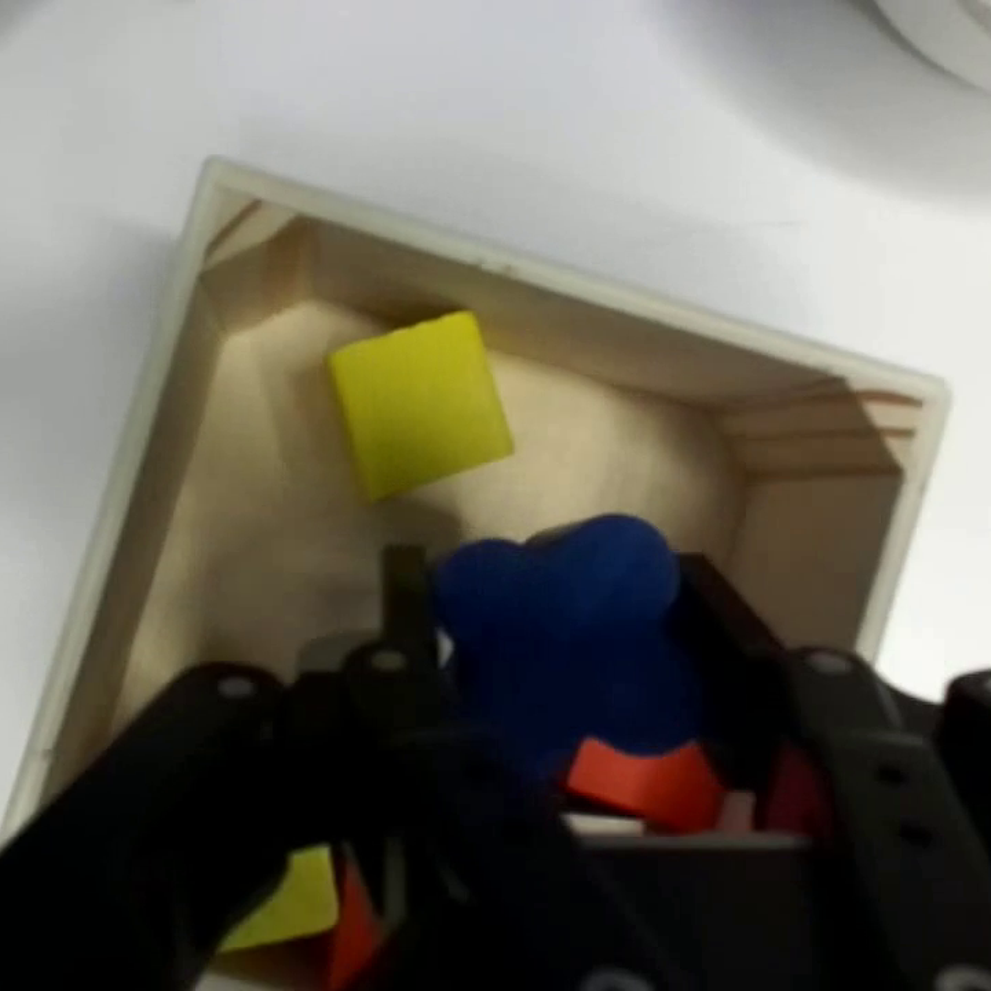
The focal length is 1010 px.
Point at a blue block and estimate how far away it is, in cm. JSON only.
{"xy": [571, 647], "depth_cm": 14.5}
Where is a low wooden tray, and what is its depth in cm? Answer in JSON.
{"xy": [571, 282], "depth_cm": 17.0}
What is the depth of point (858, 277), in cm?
23.3
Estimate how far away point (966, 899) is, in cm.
7.8
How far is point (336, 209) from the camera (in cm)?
16.7
